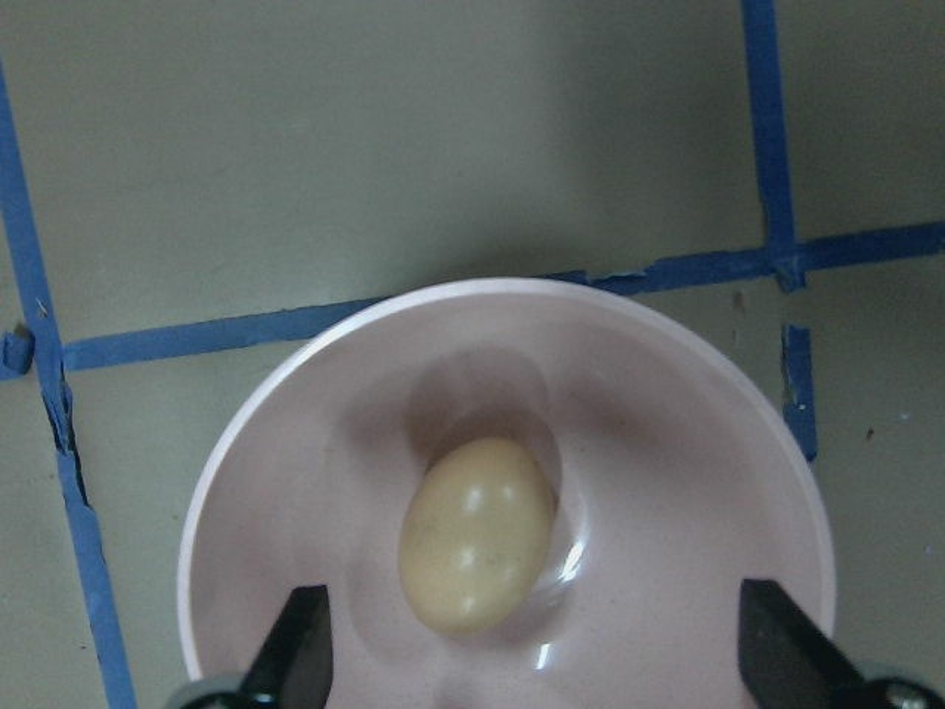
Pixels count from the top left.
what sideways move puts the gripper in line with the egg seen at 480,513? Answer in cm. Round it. Left: 1 cm
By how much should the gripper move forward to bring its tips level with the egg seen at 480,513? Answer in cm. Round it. 3 cm
